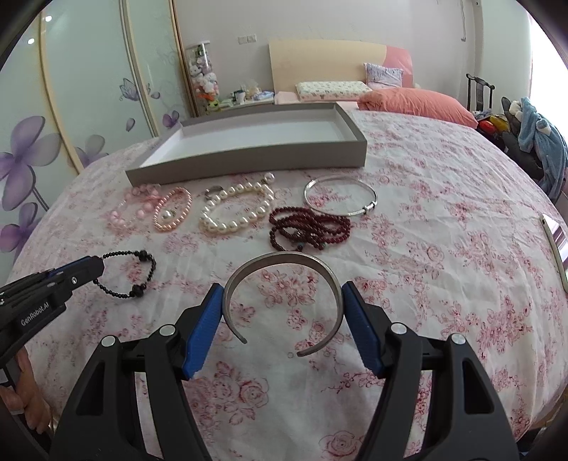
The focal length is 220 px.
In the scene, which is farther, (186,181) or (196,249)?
(186,181)

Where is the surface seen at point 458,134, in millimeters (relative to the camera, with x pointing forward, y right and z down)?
(338, 391, -214)

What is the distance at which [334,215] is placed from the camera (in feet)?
0.598

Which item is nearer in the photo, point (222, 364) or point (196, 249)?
point (222, 364)

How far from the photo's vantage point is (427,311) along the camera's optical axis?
11.7cm

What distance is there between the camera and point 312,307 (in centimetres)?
13.3

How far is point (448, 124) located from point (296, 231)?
1.729 feet

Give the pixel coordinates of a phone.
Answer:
(554, 241)

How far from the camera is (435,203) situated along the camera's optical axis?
18.7cm

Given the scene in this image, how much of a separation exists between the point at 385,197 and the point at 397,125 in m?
0.257

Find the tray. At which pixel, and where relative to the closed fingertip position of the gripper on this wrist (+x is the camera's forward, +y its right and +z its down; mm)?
[249, 160], offset (109, -40, -116)

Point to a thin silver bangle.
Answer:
[341, 181]

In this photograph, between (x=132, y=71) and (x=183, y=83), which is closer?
(x=132, y=71)

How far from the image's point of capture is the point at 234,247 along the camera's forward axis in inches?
6.91

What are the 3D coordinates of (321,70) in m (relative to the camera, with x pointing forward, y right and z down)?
(1.693, 0.371, -1.555)

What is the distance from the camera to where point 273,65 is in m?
1.663

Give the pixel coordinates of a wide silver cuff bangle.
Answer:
[277, 257]

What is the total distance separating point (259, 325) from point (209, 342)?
4.9cm

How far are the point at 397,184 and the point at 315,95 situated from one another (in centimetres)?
169.0

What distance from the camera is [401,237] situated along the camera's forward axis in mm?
163

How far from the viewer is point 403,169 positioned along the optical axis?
0.769 feet
